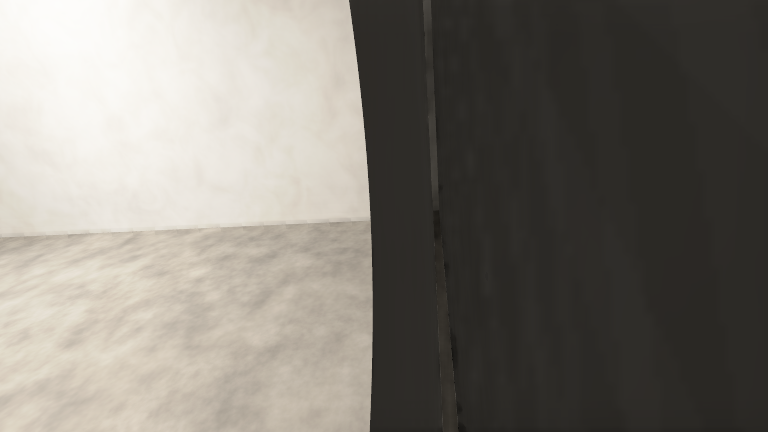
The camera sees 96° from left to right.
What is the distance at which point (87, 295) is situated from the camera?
2.949 metres

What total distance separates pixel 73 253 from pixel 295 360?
3364mm

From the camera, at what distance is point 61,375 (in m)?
2.117

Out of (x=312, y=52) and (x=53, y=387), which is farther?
(x=312, y=52)

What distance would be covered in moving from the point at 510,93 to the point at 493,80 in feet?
0.262

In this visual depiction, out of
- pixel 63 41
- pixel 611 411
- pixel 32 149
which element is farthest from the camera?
pixel 32 149

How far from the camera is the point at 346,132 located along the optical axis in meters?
3.450

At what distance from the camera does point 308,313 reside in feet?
7.978

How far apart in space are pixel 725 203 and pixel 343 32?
3.452 meters

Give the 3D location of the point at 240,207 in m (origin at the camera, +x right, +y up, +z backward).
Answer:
(-1.607, 0.095, -3.918)

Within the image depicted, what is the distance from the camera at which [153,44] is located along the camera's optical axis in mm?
3316

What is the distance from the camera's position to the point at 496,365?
1.379 feet

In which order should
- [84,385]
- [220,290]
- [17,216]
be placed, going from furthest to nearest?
[17,216] → [220,290] → [84,385]

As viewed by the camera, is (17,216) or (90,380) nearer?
(90,380)

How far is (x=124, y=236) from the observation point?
4.094 meters

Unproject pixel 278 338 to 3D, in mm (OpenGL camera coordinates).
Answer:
(-672, -780, -2228)

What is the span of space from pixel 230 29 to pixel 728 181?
383.6cm

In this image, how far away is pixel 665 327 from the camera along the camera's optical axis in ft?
0.340

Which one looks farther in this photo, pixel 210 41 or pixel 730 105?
pixel 210 41

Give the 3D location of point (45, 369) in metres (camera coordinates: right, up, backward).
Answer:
(-2.107, -0.956, -2.179)

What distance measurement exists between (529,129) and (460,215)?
2.112 feet

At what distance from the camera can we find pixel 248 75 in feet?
10.939

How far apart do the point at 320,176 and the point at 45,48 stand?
9.668ft
